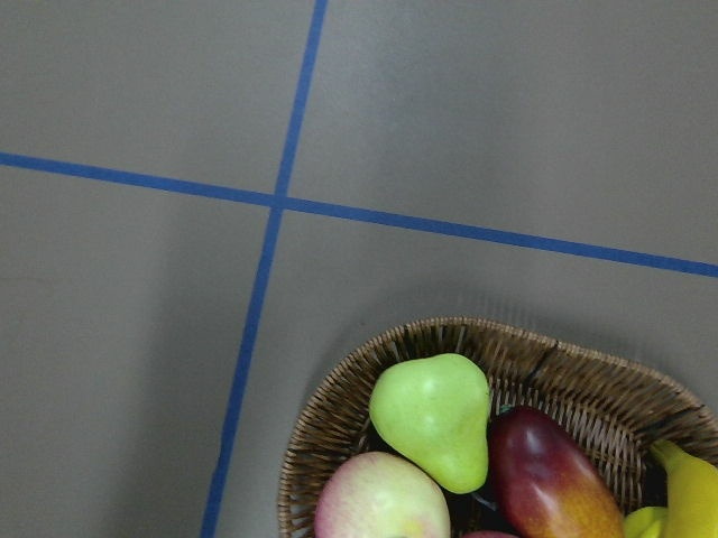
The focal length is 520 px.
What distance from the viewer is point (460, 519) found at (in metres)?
0.352

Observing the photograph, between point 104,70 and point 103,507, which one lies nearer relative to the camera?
point 103,507

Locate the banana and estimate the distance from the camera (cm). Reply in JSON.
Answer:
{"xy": [687, 493], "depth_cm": 30.5}

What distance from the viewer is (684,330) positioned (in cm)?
39.6

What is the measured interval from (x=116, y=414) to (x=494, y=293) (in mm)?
294

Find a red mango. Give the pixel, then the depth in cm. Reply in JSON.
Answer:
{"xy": [550, 476], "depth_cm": 31.4}

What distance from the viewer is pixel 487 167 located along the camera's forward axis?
41.3cm

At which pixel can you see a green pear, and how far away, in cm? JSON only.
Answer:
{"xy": [436, 418], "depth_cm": 30.8}

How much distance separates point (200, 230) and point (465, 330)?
0.212 metres

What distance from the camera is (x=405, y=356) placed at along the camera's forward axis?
362 mm

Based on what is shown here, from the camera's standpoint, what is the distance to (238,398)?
0.380 metres

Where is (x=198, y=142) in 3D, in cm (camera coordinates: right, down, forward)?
(-12.8, -9.9, 41.0)

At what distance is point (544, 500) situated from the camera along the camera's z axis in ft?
1.021

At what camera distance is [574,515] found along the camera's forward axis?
309 millimetres

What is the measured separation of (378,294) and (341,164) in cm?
10.8

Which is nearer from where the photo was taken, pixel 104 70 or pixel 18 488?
pixel 18 488

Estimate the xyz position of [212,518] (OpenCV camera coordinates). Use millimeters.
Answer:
(-104, 178, 365)

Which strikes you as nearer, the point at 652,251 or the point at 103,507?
the point at 103,507

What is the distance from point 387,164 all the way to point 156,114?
0.619ft

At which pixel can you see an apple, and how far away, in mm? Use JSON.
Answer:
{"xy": [376, 498], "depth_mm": 300}

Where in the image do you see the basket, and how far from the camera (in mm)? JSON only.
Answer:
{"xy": [370, 371], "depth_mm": 358}

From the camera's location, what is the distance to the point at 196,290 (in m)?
0.392
